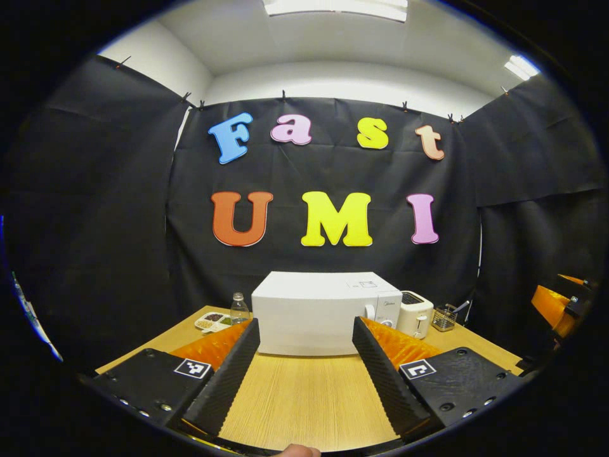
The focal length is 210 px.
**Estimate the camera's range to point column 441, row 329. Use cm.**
approximately 53.5 centimetres

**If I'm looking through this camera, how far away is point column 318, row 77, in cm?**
approximately 108.5 centimetres

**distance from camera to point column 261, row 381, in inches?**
approximately 13.7 inches

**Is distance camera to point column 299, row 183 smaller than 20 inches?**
no

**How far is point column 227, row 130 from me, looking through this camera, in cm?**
approximately 97.6 centimetres

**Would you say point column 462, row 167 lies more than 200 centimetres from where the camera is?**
no

